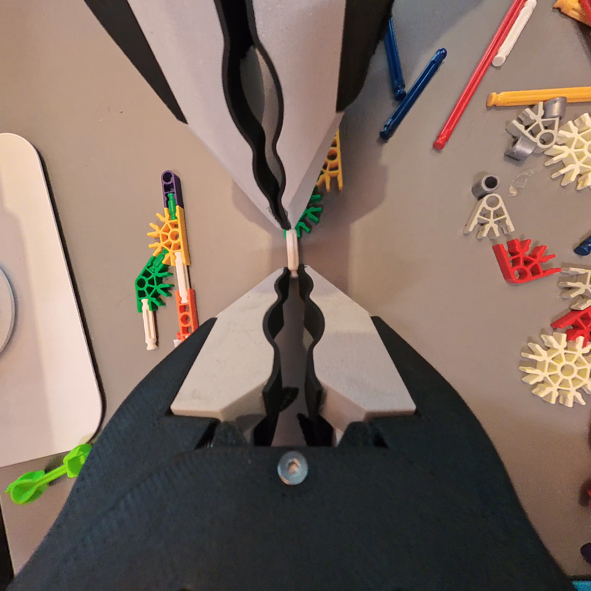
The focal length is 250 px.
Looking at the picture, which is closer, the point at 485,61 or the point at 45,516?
the point at 485,61

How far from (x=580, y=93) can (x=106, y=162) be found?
0.282 metres

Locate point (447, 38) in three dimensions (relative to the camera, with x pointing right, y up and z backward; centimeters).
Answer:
(8.7, 14.8, -14.3)

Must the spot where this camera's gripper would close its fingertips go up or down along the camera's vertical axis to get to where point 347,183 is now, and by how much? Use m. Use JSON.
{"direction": "up", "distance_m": 0.052}

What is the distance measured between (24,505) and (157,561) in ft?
0.807

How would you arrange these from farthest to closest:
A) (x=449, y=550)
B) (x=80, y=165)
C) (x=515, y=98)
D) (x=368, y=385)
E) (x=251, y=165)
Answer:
(x=80, y=165) → (x=515, y=98) → (x=251, y=165) → (x=368, y=385) → (x=449, y=550)

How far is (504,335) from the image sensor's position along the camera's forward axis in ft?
0.455

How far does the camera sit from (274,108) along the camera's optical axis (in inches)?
6.11

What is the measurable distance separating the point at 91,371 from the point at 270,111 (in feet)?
0.679

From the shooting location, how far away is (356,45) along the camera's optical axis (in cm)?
7.0

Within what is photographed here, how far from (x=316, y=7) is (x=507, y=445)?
0.208 metres

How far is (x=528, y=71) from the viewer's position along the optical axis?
0.137 m

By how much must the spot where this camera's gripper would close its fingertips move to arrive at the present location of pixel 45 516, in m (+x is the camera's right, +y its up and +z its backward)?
(-0.177, -0.171, -0.023)

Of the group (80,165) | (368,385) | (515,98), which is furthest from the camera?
(80,165)

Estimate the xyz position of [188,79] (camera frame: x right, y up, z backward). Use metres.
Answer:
(-0.035, 0.072, -0.082)

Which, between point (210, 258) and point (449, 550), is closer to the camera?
point (449, 550)

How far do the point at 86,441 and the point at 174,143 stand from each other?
0.208 m

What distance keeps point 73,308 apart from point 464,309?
0.250m

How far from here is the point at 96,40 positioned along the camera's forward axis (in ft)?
0.562

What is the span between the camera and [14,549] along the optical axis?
0.584 feet

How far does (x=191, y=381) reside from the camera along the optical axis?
0.071 meters

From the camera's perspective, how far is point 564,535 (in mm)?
134

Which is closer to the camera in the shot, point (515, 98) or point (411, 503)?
point (411, 503)

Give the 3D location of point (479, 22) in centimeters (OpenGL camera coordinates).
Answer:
(10.5, 15.5, -14.1)

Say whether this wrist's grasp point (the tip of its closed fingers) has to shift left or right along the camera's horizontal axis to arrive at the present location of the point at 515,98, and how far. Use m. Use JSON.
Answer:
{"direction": "right", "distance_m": 0.118}

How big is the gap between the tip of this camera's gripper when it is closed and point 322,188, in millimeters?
53

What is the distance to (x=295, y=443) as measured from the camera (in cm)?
15.3
